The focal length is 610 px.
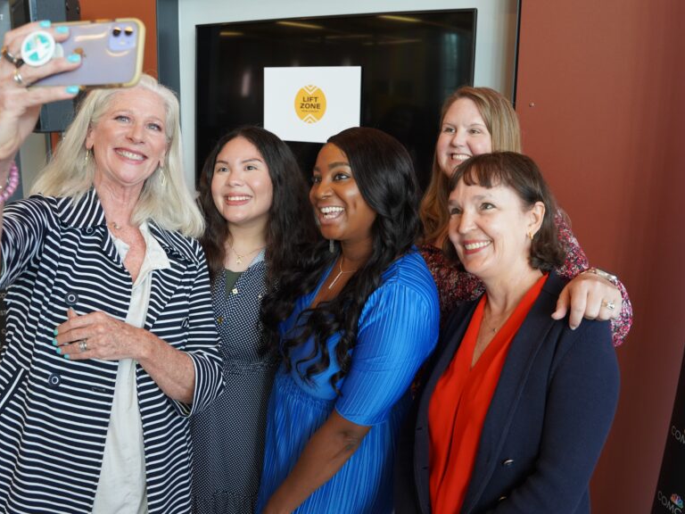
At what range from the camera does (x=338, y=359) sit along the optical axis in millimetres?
1630

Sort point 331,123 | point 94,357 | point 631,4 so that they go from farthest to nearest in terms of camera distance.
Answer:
point 331,123
point 631,4
point 94,357

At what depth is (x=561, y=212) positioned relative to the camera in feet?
6.32

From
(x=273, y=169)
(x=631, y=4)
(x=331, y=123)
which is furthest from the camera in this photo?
(x=331, y=123)

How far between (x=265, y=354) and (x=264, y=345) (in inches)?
1.7

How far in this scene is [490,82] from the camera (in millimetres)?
3665

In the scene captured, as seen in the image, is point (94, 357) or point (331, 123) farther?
point (331, 123)

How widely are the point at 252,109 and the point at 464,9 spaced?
157 cm

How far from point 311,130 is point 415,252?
251 cm

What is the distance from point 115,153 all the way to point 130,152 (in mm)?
39

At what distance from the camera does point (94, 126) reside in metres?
1.68

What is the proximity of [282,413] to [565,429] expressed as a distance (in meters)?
0.86

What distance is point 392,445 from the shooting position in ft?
5.79

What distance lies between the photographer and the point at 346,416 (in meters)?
1.58

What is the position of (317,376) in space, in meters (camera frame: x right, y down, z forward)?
(-0.07, 0.33, 1.68)

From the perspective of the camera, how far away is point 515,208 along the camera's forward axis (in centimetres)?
147

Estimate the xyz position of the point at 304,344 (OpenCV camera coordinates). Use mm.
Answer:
(-106, 245, 1713)

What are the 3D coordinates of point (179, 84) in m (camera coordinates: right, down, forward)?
(-1.22, -1.30, 4.60)

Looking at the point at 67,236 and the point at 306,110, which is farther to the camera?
the point at 306,110

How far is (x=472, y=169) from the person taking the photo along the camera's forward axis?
1.52m

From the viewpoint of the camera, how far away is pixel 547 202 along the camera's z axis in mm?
1500

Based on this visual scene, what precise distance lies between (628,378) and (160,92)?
255 centimetres

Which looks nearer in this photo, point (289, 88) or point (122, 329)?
point (122, 329)
